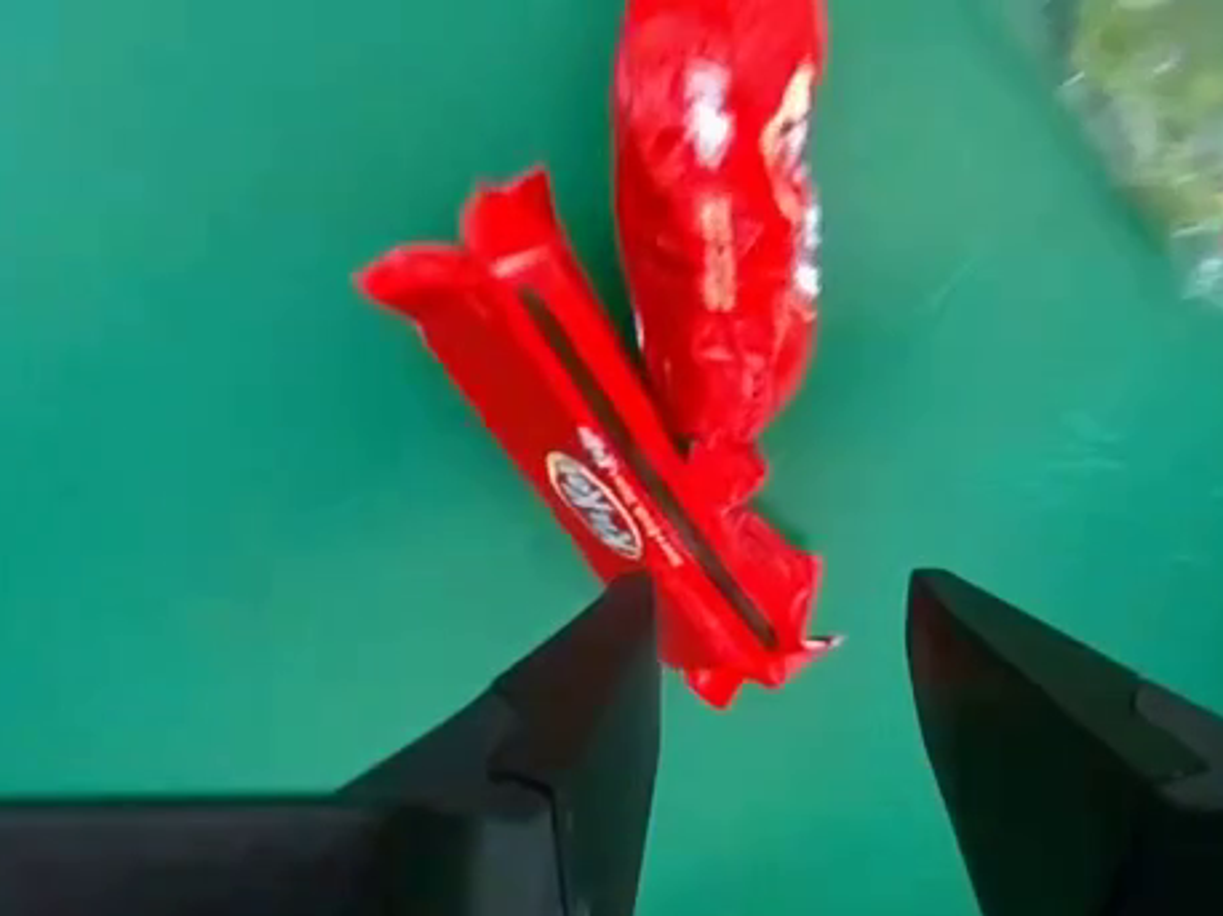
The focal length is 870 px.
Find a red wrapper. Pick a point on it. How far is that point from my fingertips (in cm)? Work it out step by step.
Where the fingertips would meet: pixel (780, 626), depth ≈ 10.9 cm
Red wrapper: pixel (495, 297), depth ≈ 11.8 cm
Forward = object depth − fingertip depth = 11.8 − 10.9 = 0.9 cm
Right of the fingertips ≈ -3.8 cm
Down from the fingertips ≈ -4.3 cm
Total distance = √(forward² + right² + down²) = √(0.9² + (-3.8)² + (-4.3)²) = 5.8 cm
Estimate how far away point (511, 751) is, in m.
0.063
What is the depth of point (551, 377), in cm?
12.1
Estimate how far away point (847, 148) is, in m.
0.136
